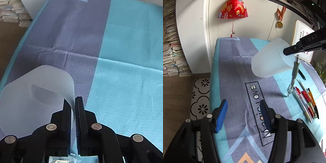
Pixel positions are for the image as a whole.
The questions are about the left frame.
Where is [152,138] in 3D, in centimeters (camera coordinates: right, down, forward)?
(11.7, 9.6, 18.4)

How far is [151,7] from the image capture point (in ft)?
0.853

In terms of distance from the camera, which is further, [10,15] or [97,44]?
[10,15]

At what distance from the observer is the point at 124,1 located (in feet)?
0.899

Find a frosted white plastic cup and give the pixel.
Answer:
[34, 100]

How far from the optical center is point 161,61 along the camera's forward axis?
21.9 centimetres

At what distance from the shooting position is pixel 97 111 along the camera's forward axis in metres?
0.210

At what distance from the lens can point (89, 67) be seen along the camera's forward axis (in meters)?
0.234

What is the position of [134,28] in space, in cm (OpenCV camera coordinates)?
(11.4, -10.8, 24.7)

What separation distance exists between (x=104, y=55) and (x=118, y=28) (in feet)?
0.234

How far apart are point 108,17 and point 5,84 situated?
0.261 metres

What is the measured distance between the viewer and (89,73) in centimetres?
23.1

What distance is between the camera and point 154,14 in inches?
9.94

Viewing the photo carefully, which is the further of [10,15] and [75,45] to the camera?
[10,15]

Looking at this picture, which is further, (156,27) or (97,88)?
(156,27)

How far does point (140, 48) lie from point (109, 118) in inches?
5.56

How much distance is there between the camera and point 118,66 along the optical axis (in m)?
0.228

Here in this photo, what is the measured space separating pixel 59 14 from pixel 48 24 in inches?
1.49
